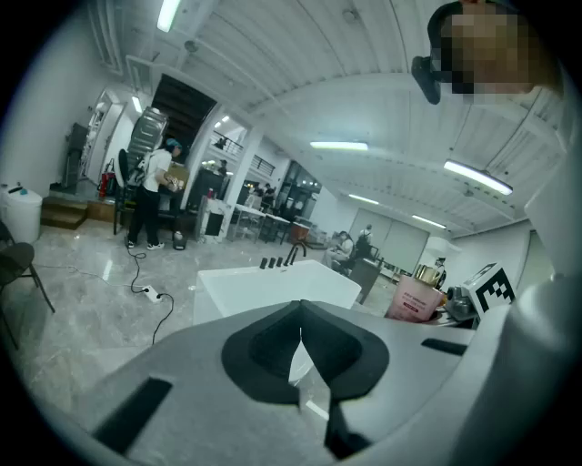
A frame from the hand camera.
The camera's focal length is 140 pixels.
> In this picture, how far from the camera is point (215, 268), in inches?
Somewhere near 68.8 inches.
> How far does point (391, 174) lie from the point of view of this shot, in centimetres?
Its depth is about 282.1 centimetres.
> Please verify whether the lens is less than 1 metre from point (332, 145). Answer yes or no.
no
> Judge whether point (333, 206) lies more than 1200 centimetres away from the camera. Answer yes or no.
no
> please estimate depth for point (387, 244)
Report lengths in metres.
It's about 4.824 metres away.
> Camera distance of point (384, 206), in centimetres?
469.4 centimetres or so.
